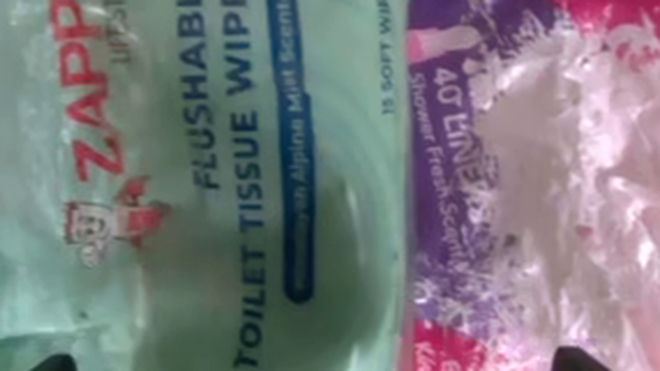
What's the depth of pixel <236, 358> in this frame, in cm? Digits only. 10.8
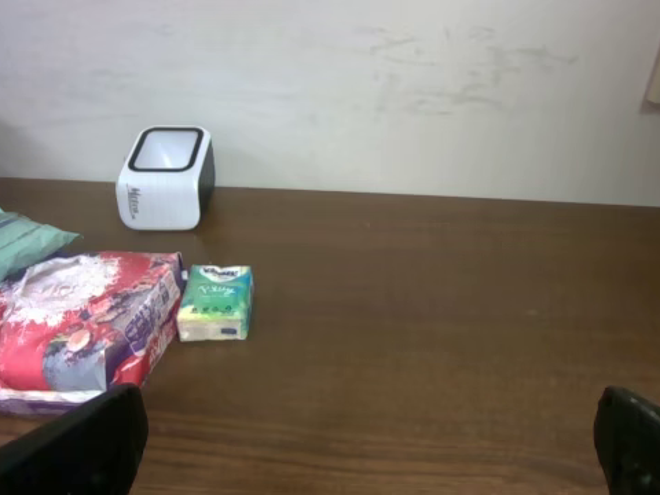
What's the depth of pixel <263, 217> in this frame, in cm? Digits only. 56.6
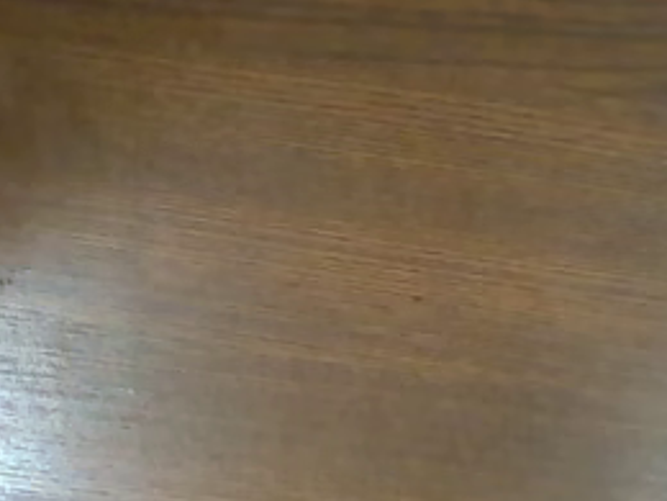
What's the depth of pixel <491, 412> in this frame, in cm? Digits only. 28.5
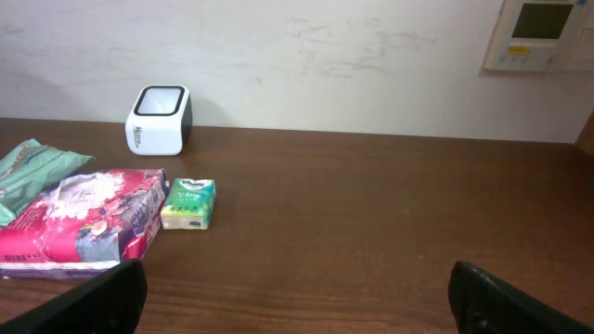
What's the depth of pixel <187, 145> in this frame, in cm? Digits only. 55.8
